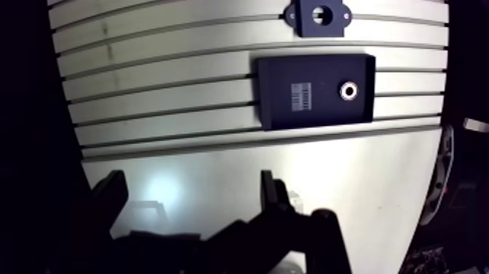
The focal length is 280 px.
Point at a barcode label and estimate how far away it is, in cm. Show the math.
Location: (301, 89)
Endpoints: (300, 83), (301, 110)
Apparent size = sqrt((301 - 300)^2 + (110 - 83)^2) = 27 px
Real size: about 4.9 cm
Distance = focal length * real size / apparent size = 280 * 4.9 / 27 = 50.8 cm
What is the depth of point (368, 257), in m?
0.667
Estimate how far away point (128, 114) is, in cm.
50.0
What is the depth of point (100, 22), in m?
0.420
